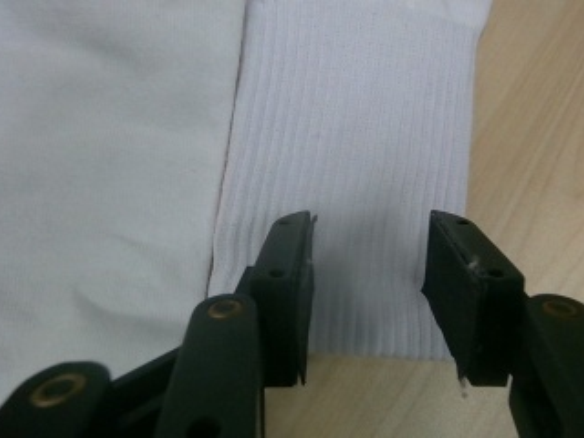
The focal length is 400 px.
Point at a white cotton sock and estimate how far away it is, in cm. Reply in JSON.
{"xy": [353, 123], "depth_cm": 12.2}
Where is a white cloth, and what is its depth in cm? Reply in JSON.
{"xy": [92, 81], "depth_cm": 11.3}
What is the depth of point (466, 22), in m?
0.131
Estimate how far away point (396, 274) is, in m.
0.119
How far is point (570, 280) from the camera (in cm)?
12.6
